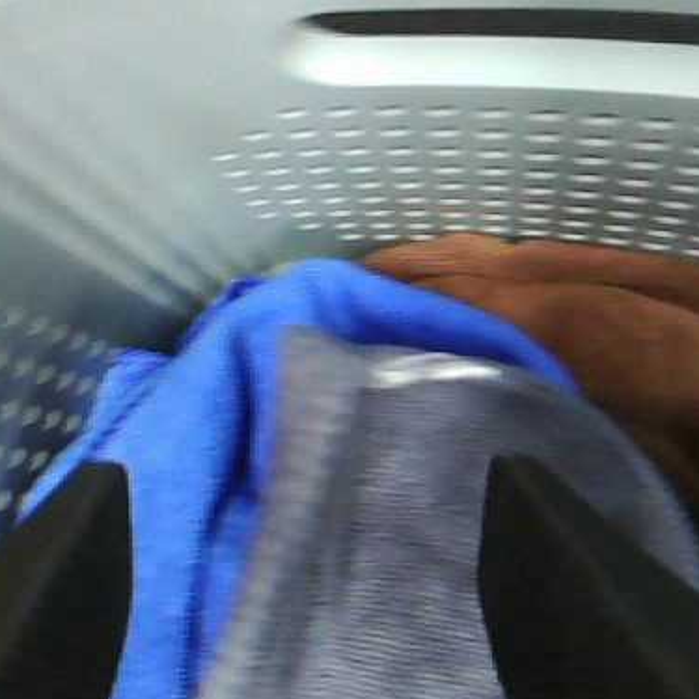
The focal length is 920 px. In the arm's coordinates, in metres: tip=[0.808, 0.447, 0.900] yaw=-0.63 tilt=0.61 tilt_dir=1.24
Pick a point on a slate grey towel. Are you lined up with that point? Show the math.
Slate grey towel: pixel (401, 567)
Going straight down, the gripper lands at: (364, 513)
Gap right in the picture ≈ 0.007 m
Gap up in the picture ≈ -0.011 m
Picture right, in the arm's axes = (cos(yaw), sin(yaw)) = (cos(-0.63), sin(-0.63)) = (0.808, -0.589)
Picture up, in the arm's axes = (-sin(yaw), cos(yaw)) = (0.589, 0.808)
Move = gap right × picture right + gap up × picture up = 0.007 × (0.808, -0.589) + (-0.011) × (0.589, 0.808) = (-0.001, -0.013) m
Goal = tip + move = (0.808, 0.447) + (-0.001, -0.013) = (0.807, 0.434) m
Length of the move = √((-0.001)² + (-0.013)²) = 0.013 m
Lined up (within 0.02 m)? 0.013 < 0.02, so yes
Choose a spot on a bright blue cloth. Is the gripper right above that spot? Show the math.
Bright blue cloth: pixel (252, 345)
Going straight down, the gripper lands at: (364, 513)
Gap right in the picture ≈ -0.025 m
Gap up in the picture ≈ 0.035 m
Picture right, in the arm's axes = (cos(yaw), sin(yaw)) = (cos(-0.63), sin(-0.63)) = (0.808, -0.589)
Picture up, in the arm's axes = (-sin(yaw), cos(yaw)) = (0.589, 0.808)
Move = gap right × picture right + gap up × picture up = -0.025 × (0.808, -0.589) + 0.035 × (0.589, 0.808) = (0.000, 0.043) m
Goal = tip + move = (0.808, 0.447) + (0.000, 0.043) = (0.808, 0.490) m
Length of the move = √(0.000² + 0.043²) = 0.043 m
Lined up (within 0.02 m)? 0.043 ≥ 0.02, so no
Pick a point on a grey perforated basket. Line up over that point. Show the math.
Grey perforated basket: pixel (84, 157)
Going straight down, the gripper lands at: (364, 513)
Gap right in the picture ≈ -0.052 m
Gap up in the picture ≈ 0.068 m
Picture right, in the arm's axes = (cos(yaw), sin(yaw)) = (cos(-0.63), sin(-0.63)) = (0.808, -0.589)
Picture up, in the arm's axes = (-sin(yaw), cos(yaw)) = (0.589, 0.808)
Move = gap right × picture right + gap up × picture up = -0.052 × (0.808, -0.589) + 0.068 × (0.589, 0.808) = (-0.002, 0.086) m
Goal = tip + move = (0.808, 0.447) + (-0.002, 0.086) = (0.806, 0.533) m
Length of the move = √((-0.002)² + 0.086²) = 0.086 m
Lined up already (within 0.02 m)? 0.086 ≥ 0.02, so no
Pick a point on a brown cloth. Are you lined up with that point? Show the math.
Brown cloth: pixel (679, 360)
Going straight down, the gripper lands at: (364, 513)
Gap right in the picture ≈ 0.071 m
Gap up in the picture ≈ 0.035 m
Picture right, in the arm's axes = (cos(yaw), sin(yaw)) = (cos(-0.63), sin(-0.63)) = (0.808, -0.589)
Picture up, in the arm's axes = (-sin(yaw), cos(yaw)) = (0.589, 0.808)
Move = gap right × picture right + gap up × picture up = 0.071 × (0.808, -0.589) + 0.035 × (0.589, 0.808) = (0.078, -0.014) m
Goal = tip + move = (0.808, 0.447) + (0.078, -0.014) = (0.886, 0.433) m
Length of the move = √(0.078² + (-0.014)²) = 0.079 m
Lined up (within 0.02 m)? 0.079 ≥ 0.02, so no
